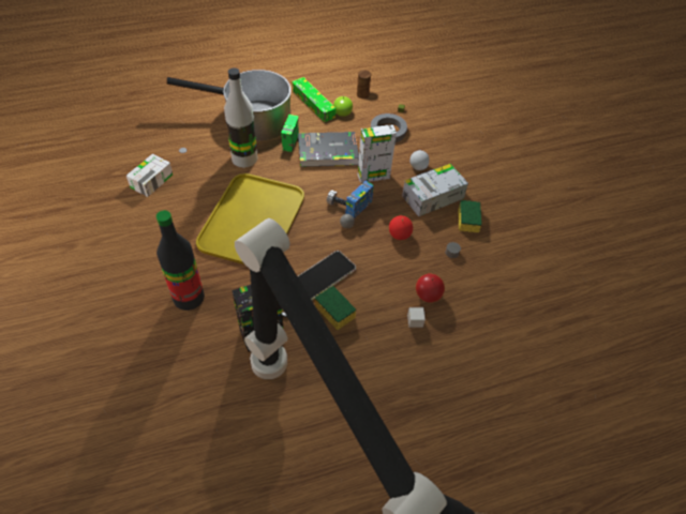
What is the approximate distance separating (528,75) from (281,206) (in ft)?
3.46

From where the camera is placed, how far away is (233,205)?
63.05 inches

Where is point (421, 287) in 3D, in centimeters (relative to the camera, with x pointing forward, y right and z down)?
(139.5, 19.0, 7.4)

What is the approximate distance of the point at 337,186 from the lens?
166.4 cm

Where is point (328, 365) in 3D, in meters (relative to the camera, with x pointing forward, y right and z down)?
(0.854, -0.021, 0.161)

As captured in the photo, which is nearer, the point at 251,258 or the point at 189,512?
the point at 251,258

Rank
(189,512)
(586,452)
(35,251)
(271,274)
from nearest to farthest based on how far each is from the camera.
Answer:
(271,274)
(189,512)
(586,452)
(35,251)

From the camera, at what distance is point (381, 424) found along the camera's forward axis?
0.83 m

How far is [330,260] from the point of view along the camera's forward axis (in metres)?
1.49

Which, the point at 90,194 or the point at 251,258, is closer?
the point at 251,258

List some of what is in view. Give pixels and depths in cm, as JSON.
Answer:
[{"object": "box", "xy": [149, 175], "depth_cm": 159.5}, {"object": "tray", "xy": [247, 212], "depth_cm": 158.7}, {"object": "sponge", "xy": [470, 216], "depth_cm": 156.7}]

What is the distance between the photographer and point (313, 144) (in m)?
1.73

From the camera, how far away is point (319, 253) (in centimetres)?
151.5

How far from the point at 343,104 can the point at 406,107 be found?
22.5 cm

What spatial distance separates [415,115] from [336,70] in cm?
34.6

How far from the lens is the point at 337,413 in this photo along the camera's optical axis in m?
1.25

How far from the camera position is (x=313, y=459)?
1.19m

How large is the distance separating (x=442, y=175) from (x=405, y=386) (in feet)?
2.06
